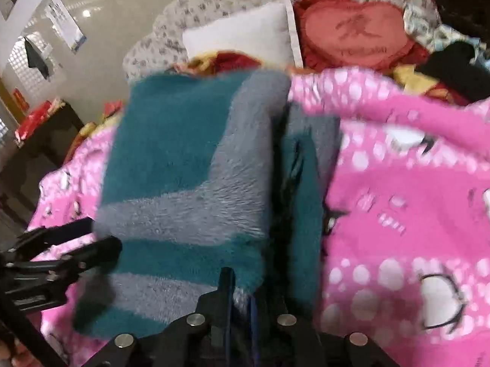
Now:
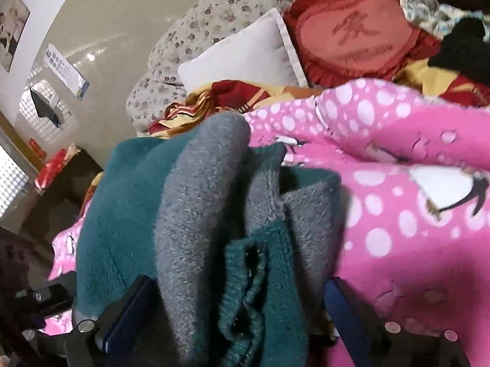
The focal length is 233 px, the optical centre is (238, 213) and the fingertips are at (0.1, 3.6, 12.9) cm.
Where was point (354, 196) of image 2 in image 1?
[345, 133]
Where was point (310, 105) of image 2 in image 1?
[308, 82]
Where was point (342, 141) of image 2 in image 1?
[333, 111]
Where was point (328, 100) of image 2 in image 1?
[327, 78]
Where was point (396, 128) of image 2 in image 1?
[376, 104]
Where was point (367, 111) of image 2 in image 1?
[356, 90]
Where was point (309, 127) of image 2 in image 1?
[305, 99]
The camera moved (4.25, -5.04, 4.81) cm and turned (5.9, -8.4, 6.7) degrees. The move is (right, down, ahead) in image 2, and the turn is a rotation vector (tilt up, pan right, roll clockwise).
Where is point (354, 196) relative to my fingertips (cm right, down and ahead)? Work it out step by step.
Match in image 1: (345, 133)
Lens distortion: too large to triangulate
Estimated depth: about 11.1 cm
Right of the camera: about 6.1 cm
Down from the camera: about -0.9 cm
From the fingertips = (right, down, depth) - fingertips = (6.1, -0.9, 11.1) - (0.1, 3.6, 12.9) = (6.0, -4.5, -1.8) cm
Would the fingertips close on that exact spot? no
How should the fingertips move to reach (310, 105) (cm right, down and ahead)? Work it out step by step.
Match in image 1: (308, 82)
Lens distortion: too large to triangulate
Estimated depth: about 28.4 cm
Right of the camera: about 9.9 cm
Down from the camera: about -14.9 cm
From the fingertips = (right, down, depth) - fingertips = (9.9, -14.9, 28.4) - (0.1, 3.6, 12.9) = (9.8, -18.5, 15.5) cm
Would the fingertips close on that exact spot? no
